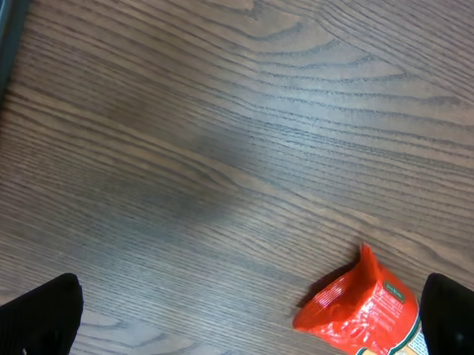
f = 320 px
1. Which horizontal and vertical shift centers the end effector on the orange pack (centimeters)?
9.4 centimeters right and 14.5 centimeters down
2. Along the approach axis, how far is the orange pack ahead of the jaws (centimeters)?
roughly 11.6 centimeters
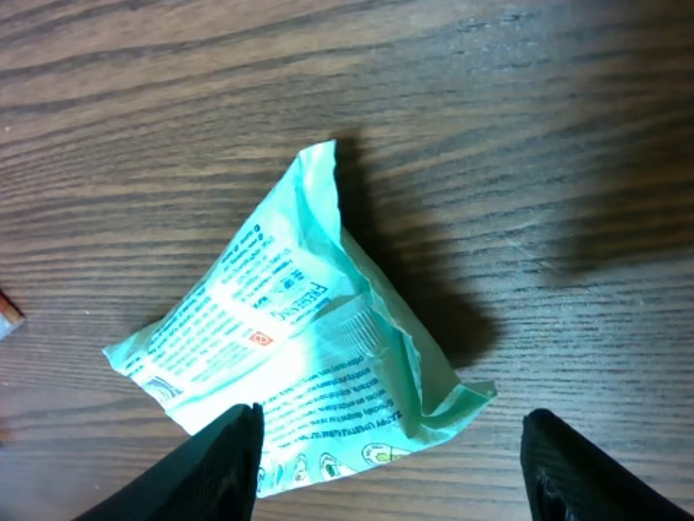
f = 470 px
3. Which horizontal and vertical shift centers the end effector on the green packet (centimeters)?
2.6 centimeters left and 0.3 centimeters up
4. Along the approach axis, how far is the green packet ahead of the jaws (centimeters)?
roughly 3.0 centimeters
